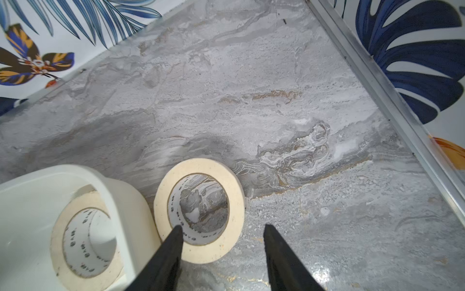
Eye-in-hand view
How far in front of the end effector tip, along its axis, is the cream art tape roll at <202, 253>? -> about 2.1 inches
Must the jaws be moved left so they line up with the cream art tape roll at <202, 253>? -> yes
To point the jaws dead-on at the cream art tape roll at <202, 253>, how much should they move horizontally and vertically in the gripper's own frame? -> 1.1 inches left, 4.2 inches down
